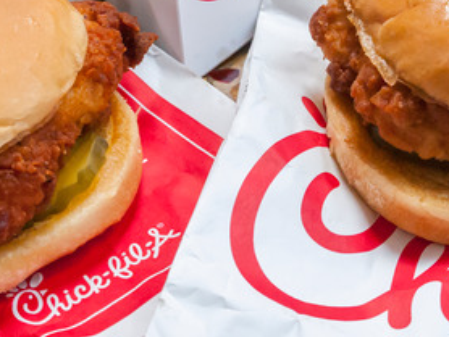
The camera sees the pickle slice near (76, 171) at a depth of 11.5 in.
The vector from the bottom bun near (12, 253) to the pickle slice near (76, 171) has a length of 1.3 in.
